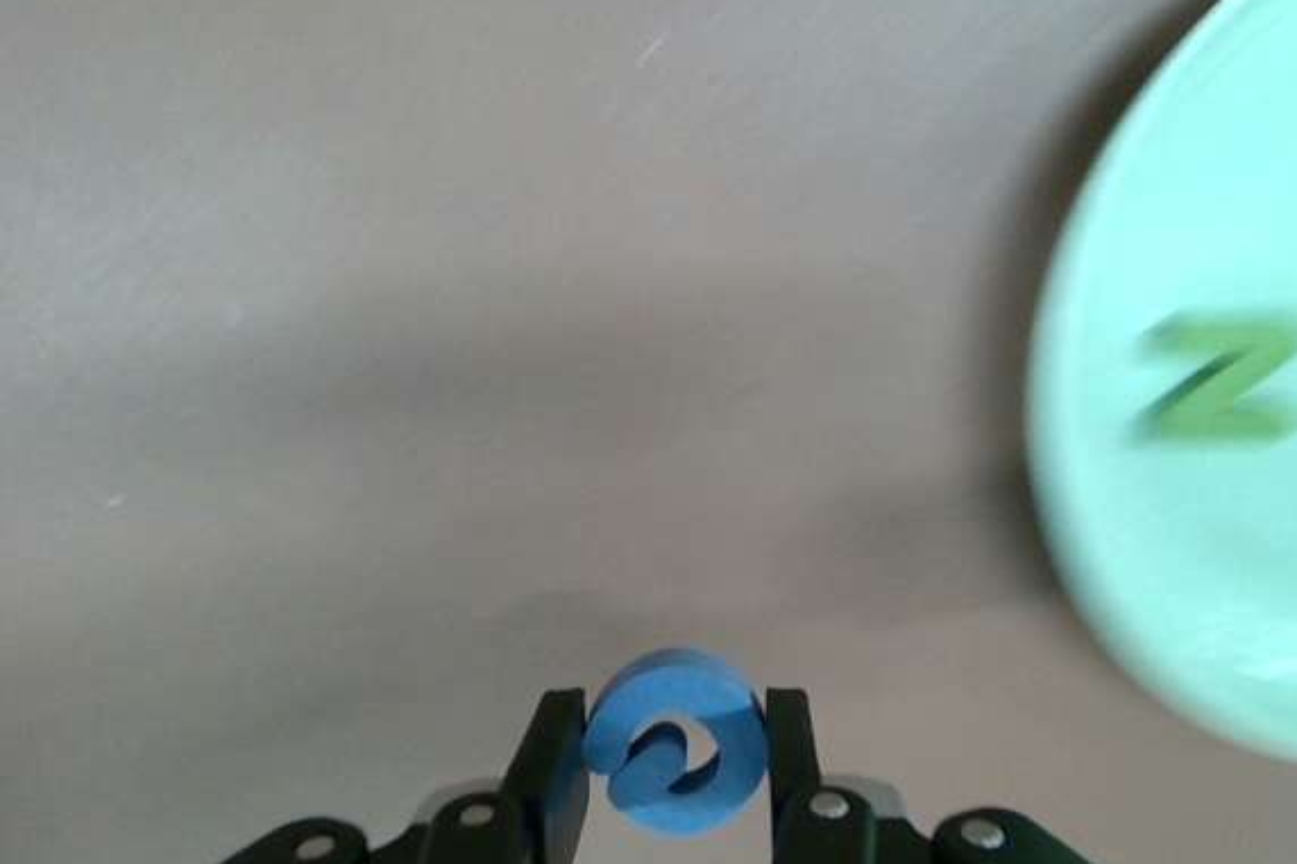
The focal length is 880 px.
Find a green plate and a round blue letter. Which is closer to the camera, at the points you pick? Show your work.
Green plate: at (1225, 595), depth ≈ 21.9 cm
Round blue letter: at (663, 697), depth ≈ 14.6 cm
Compare the depths: 14.6 < 21.9
Answer: round blue letter
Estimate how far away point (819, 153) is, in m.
0.200
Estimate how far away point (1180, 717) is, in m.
0.234
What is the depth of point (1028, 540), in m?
0.221
